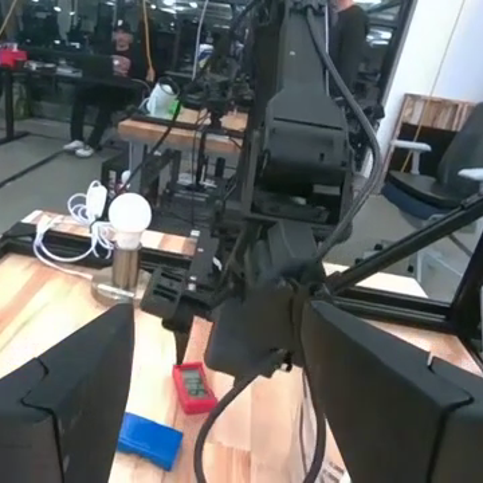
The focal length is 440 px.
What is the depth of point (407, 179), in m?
2.972
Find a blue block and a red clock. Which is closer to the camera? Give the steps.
Blue block: at (150, 440), depth: about 40.0 cm
Red clock: at (199, 401), depth: about 45.7 cm
Comparison: 40.0 < 45.7
Answer: blue block
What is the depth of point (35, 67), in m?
4.396
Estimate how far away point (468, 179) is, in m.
2.436
